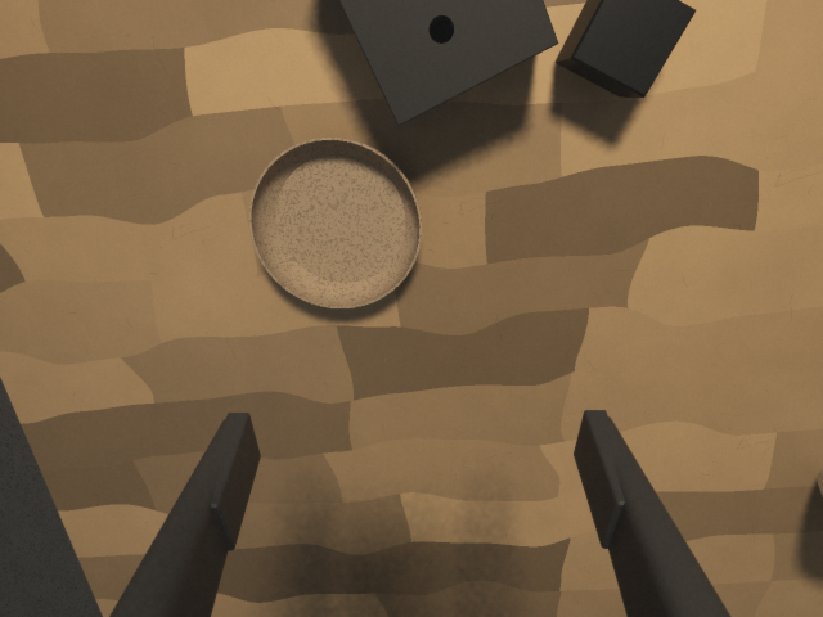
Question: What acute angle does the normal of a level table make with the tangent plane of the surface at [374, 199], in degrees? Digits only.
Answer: 90

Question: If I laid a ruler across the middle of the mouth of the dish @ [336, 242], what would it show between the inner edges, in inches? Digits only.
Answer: 3.2

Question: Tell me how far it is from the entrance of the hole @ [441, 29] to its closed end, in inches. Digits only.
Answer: 0.6

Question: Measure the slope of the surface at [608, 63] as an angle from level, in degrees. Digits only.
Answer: 0

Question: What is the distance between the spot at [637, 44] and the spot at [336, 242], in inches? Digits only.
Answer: 6.3

